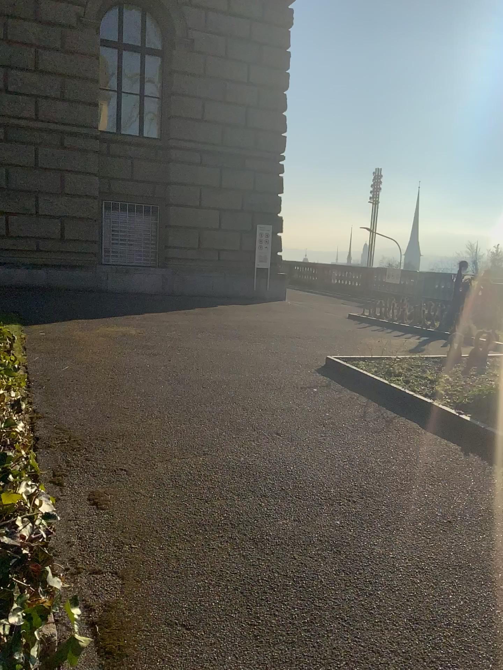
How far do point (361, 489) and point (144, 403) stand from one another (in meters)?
2.00

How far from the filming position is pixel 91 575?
229 cm

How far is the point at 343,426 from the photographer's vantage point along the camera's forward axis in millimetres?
4305

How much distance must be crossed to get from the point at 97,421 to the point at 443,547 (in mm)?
2447

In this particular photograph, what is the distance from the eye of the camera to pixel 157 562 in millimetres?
2391

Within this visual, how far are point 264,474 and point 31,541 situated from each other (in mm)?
2523

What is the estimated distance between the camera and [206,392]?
16.2 feet

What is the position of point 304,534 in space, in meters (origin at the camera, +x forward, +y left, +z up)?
(2.70, -0.26, -1.00)

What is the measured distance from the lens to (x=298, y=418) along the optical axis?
4.43m

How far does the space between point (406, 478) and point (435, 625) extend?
1343mm

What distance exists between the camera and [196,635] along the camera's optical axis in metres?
2.01

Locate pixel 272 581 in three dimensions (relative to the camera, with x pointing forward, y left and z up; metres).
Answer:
(2.32, -0.09, -1.06)

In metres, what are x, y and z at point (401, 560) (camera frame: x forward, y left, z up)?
(2.54, -0.69, -1.06)

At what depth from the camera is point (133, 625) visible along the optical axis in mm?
2031

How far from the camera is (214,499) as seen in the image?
2.97m

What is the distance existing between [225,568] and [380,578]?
66cm

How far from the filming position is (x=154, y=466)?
3.33 meters
